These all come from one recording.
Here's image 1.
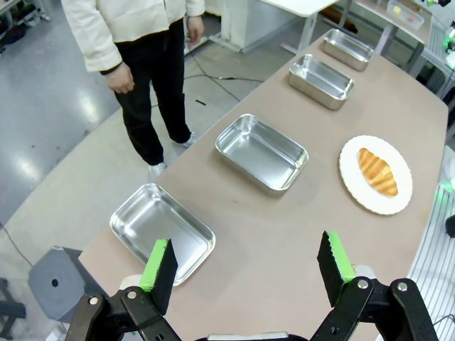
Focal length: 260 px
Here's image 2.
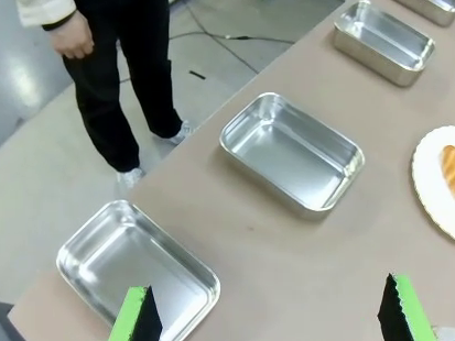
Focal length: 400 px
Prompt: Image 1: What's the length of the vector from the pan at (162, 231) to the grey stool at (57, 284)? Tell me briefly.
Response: Estimated: 73.4 cm.

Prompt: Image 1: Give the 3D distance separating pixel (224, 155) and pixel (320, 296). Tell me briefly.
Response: Around 35.1 cm.

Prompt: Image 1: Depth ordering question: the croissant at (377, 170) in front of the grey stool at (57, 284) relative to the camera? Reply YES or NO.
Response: YES

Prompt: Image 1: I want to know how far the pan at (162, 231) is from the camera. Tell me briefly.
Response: 50.4 cm, roughly.

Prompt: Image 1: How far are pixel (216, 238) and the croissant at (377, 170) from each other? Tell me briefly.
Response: Just about 40.3 cm.

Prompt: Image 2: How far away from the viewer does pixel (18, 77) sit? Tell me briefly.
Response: Depth: 192.9 cm.

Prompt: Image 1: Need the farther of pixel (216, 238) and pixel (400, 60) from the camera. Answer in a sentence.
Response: It's pixel (400, 60).

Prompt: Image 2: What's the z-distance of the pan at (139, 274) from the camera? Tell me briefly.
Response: About 50.2 cm.

